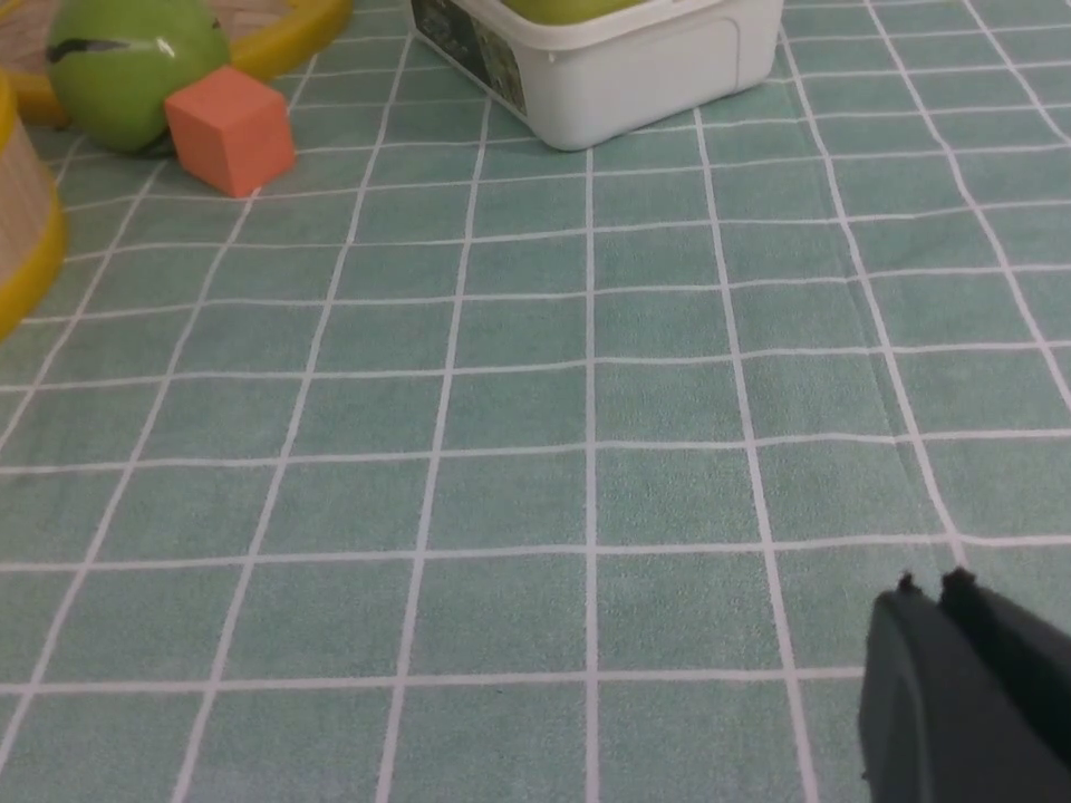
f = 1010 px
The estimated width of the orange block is 2 inches.
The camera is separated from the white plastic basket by 16 inches.
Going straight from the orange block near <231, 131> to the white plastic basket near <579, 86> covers 6 inches.
